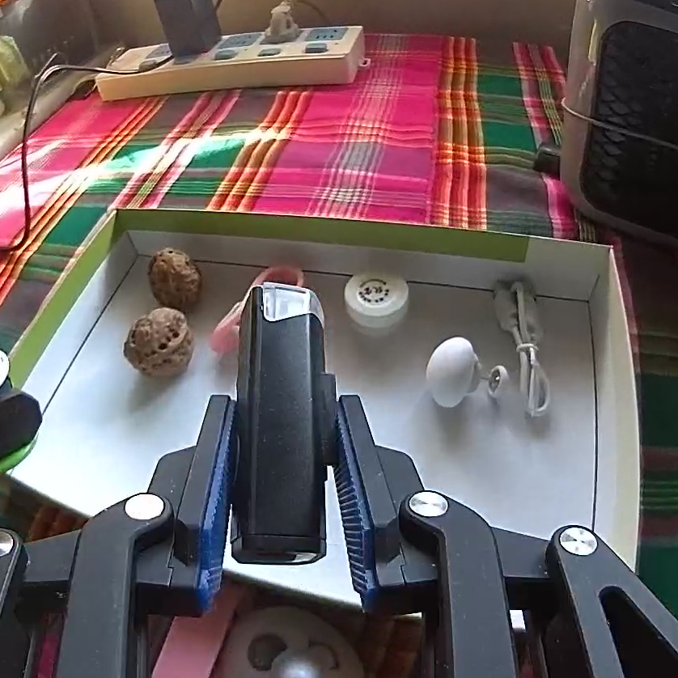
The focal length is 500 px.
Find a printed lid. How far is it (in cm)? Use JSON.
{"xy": [376, 302], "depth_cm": 19.8}
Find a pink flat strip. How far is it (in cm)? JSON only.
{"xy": [190, 658], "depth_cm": 11.8}
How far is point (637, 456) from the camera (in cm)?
11.6
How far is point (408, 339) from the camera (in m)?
0.204
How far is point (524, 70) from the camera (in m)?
0.352
